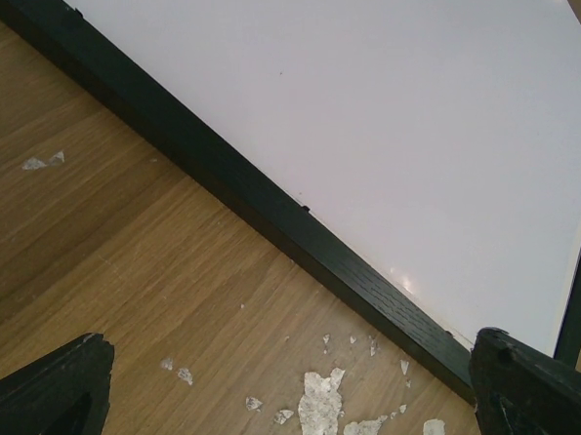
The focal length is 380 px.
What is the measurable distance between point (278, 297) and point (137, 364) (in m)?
0.079

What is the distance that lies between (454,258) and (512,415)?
196 millimetres

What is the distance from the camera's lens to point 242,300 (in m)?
0.207

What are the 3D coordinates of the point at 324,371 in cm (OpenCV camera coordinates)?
(2.0, 8.8, 21.9)

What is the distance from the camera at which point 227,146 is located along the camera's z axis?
0.200 meters

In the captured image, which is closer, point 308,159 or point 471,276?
point 308,159

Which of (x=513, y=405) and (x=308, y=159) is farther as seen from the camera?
(x=308, y=159)

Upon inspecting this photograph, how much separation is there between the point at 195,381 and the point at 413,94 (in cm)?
24.2

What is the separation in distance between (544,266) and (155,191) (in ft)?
0.957

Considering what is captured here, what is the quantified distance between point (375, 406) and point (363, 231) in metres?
0.105

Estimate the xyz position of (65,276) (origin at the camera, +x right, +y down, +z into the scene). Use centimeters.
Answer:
(-10.4, 2.7, 17.5)

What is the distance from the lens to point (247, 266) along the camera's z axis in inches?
8.30

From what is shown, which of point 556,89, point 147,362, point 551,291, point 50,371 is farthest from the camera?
point 556,89

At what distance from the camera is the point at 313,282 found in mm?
226

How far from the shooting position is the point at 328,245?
0.694 ft

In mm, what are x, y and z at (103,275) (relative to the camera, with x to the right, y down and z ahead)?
(-89, 28, 181)

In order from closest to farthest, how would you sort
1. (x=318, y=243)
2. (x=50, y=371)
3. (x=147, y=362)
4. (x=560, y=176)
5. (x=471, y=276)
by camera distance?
(x=50, y=371), (x=147, y=362), (x=318, y=243), (x=471, y=276), (x=560, y=176)

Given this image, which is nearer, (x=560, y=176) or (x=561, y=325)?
(x=561, y=325)

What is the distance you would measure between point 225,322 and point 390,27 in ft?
0.793

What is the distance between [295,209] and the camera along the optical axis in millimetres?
208

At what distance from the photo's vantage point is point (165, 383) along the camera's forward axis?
7.25 inches

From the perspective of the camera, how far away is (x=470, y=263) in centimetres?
27.0

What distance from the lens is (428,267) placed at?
0.255m
